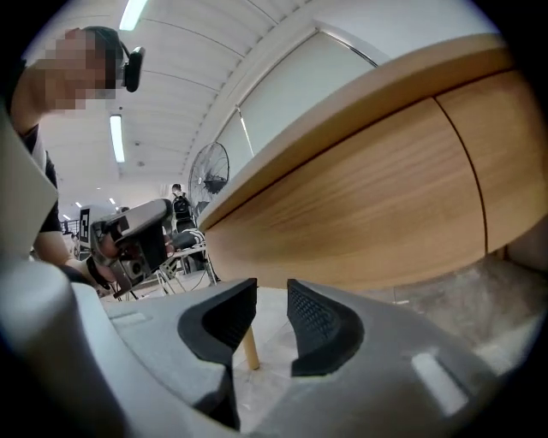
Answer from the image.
**What depth would a depth sensor at the camera report for the surface at <212, 131> in feet?**
7.0

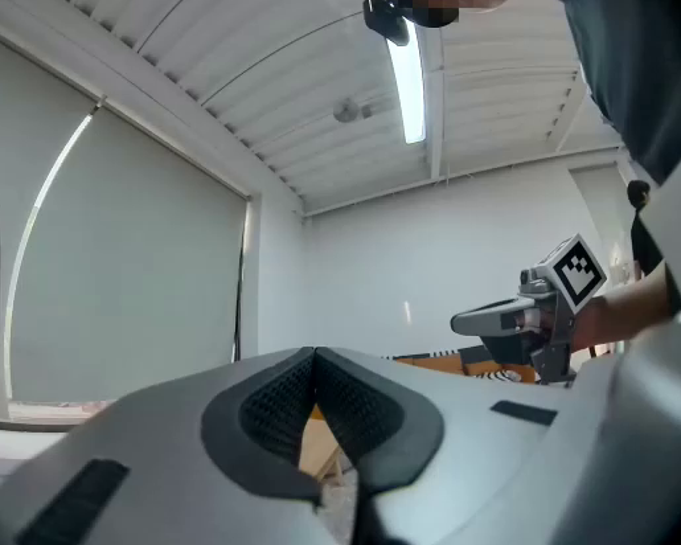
**What depth would a depth sensor at the camera report for the ceiling tube lamp near <407, 80> in feet?**
3.3

